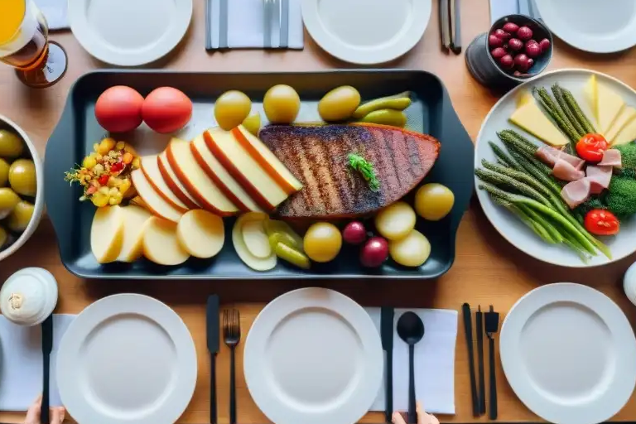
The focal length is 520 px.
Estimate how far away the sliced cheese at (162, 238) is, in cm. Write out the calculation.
Opposite edges: (161, 218), (161, 265)
Real size ≈ 11.3 cm
Apparent size = 265 − 218 = 47 px
Distance = focal length × real size / apparent size = 520 × 11.3 / 47 = 125.0 cm
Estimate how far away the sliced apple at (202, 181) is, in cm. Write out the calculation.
Opposite edges: (171, 140), (227, 215)
Real size ≈ 22.6 cm
Apparent size = √((227 − 171)² + (215 − 140)²) = 94 px
Distance = focal length × real size / apparent size = 520 × 22.6 / 94 = 125.0 cm
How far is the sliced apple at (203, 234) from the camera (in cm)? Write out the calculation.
Opposite edges: (200, 209), (200, 258)
Real size ≈ 11.9 cm
Apparent size = 258 − 209 = 49 px
Distance = focal length × real size / apparent size = 520 × 11.9 / 49 = 126.3 cm
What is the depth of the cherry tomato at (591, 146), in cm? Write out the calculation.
Opposite edges: (599, 134), (584, 160)
Real size ≈ 7.3 cm
Apparent size = √((599 − 584)² + (160 − 134)²) = 30 px
Distance = focal length × real size / apparent size = 520 × 7.3 / 30 = 126.5 cm
